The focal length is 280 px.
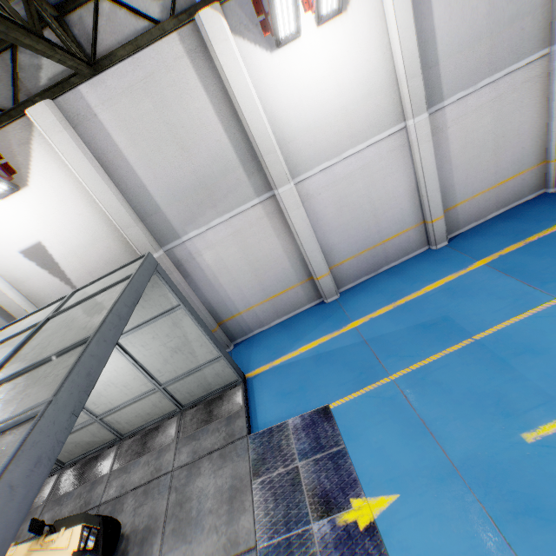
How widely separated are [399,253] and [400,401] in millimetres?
5125

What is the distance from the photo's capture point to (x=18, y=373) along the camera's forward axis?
364cm

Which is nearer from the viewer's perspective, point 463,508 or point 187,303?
point 463,508

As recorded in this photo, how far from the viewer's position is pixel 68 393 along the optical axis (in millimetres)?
2844

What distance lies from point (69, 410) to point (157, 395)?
5.43 m

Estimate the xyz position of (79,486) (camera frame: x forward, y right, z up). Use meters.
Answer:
(7.39, -5.28, -5.53)

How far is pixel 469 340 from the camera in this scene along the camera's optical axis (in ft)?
20.4

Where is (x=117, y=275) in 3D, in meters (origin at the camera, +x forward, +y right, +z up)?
(5.83, -3.36, 0.05)

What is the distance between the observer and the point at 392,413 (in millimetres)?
5688

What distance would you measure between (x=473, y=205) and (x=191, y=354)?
9777 millimetres

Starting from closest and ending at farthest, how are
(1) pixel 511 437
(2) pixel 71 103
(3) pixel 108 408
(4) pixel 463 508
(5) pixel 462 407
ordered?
(4) pixel 463 508
(1) pixel 511 437
(5) pixel 462 407
(2) pixel 71 103
(3) pixel 108 408

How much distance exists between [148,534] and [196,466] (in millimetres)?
1386

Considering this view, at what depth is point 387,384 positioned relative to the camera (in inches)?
245

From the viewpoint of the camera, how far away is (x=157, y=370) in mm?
7320

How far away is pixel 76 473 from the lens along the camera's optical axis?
7.83 metres

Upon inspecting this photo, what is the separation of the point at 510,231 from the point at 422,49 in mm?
5682

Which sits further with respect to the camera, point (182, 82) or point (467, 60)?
point (467, 60)

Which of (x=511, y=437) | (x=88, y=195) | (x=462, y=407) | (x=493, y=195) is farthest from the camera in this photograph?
(x=493, y=195)

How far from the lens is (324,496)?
196 inches

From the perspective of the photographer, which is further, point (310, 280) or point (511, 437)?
point (310, 280)

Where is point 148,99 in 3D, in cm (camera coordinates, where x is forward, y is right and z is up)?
(633, -294, 406)

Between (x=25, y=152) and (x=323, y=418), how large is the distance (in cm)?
907

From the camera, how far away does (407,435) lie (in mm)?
5242
